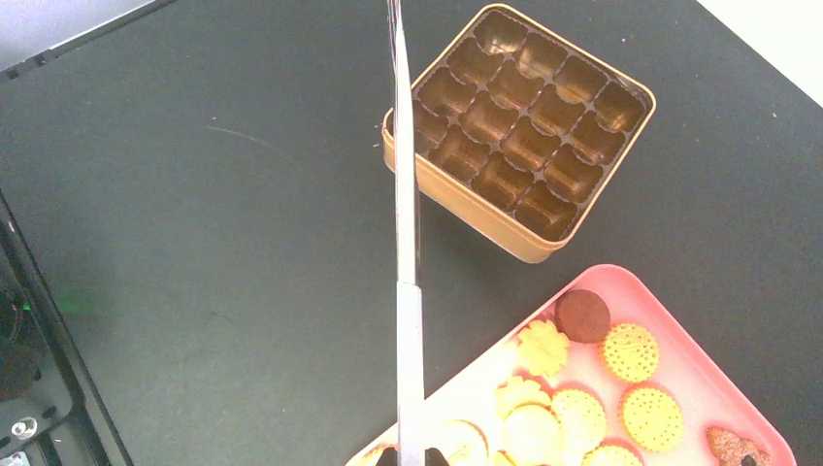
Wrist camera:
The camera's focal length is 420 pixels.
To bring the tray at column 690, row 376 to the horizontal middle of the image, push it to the left.
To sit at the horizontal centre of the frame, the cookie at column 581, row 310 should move left.
